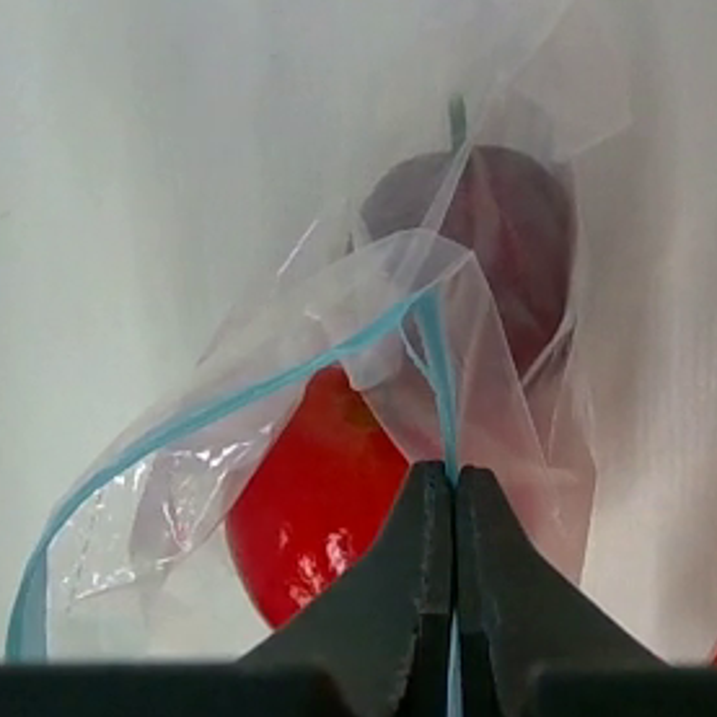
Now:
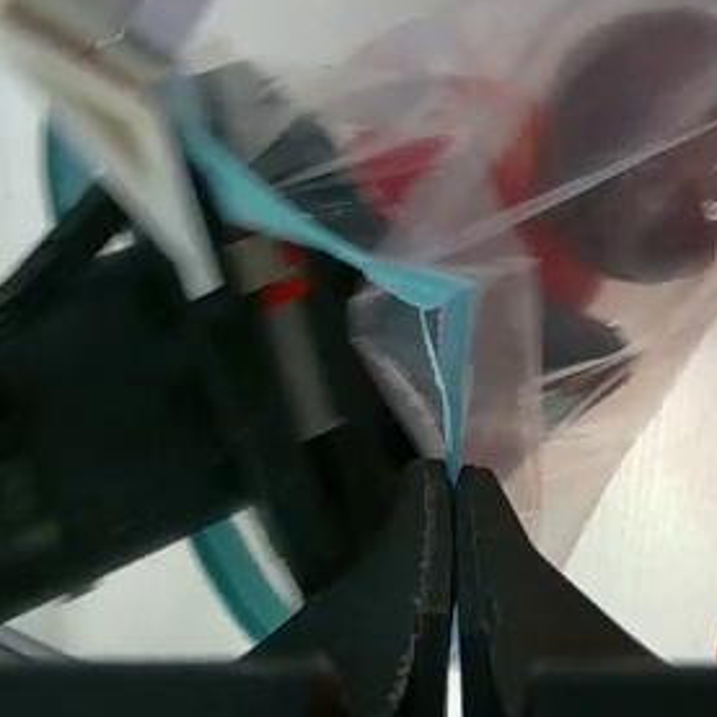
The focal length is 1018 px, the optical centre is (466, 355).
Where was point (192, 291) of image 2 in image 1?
moved
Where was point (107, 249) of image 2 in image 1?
moved
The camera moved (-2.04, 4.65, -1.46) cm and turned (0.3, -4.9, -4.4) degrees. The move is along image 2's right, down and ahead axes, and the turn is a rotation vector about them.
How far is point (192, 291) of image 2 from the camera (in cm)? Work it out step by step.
Match in image 1: it moved, so can't triangulate
Estimated depth ≈ 16.3 cm
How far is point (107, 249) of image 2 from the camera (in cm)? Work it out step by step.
Match in image 1: it moved, so can't triangulate
Estimated depth ≈ 17.8 cm
